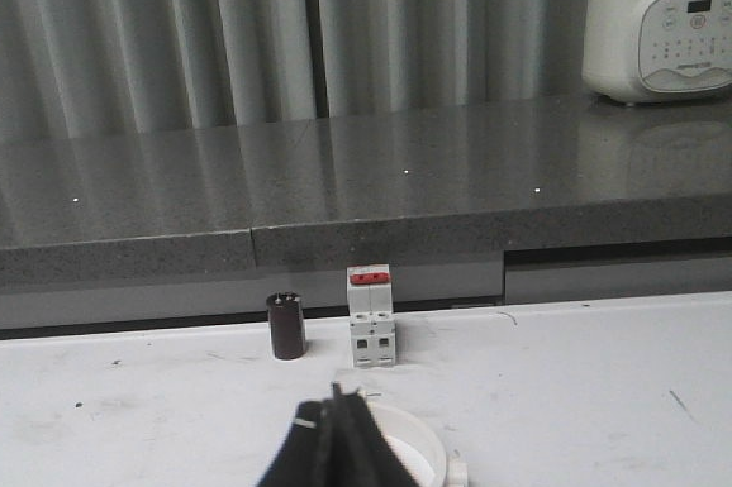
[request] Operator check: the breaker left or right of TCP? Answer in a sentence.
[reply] In this image, the breaker sits on the gripper's right.
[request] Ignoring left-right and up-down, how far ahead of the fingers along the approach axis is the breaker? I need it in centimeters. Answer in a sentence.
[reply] To be level with the breaker, the gripper must still advance 35.9 cm.
